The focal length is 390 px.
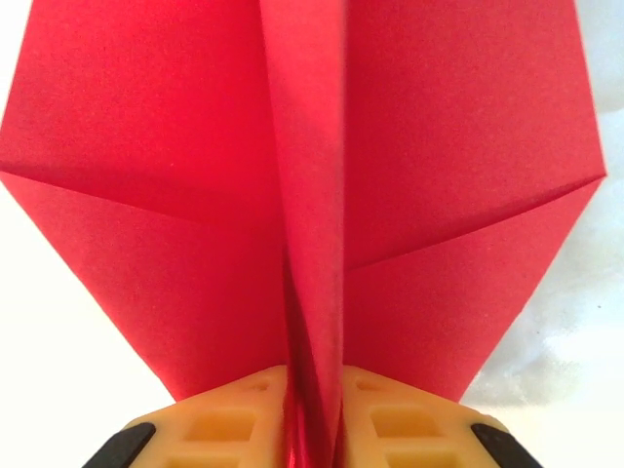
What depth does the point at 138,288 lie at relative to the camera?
0.085 meters

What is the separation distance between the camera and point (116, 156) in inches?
3.16

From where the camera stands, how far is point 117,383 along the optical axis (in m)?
0.098

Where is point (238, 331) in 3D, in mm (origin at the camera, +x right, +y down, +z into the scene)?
(-17, 21, 88)

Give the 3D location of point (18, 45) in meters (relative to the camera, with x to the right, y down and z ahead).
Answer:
(-0.062, -0.041, 0.080)

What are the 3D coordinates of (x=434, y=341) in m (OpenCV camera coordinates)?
(0.028, 0.024, 0.088)

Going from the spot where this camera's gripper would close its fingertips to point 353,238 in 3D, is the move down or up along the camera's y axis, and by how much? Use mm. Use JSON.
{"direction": "up", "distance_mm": 35}

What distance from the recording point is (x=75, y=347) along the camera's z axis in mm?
96

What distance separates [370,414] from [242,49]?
7.3 cm

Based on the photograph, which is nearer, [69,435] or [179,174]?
[179,174]

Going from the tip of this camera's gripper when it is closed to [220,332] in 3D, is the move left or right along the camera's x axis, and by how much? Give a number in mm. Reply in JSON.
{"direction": "left", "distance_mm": 22}

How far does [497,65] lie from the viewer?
76 mm

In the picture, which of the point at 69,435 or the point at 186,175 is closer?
the point at 186,175

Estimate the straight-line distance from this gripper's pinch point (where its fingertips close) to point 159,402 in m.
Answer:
0.041

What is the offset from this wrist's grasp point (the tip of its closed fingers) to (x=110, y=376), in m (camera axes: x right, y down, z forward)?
(-0.052, 0.000, 0.004)

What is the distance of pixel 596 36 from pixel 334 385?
84 millimetres

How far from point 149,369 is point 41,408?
0.108 feet

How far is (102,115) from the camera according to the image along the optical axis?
7.9cm

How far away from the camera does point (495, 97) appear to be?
0.077 m

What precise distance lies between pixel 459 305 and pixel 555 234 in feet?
0.085

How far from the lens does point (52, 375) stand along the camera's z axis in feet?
0.321

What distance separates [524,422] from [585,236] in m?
0.049

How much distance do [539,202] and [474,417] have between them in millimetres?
47

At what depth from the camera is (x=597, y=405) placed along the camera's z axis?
0.306ft
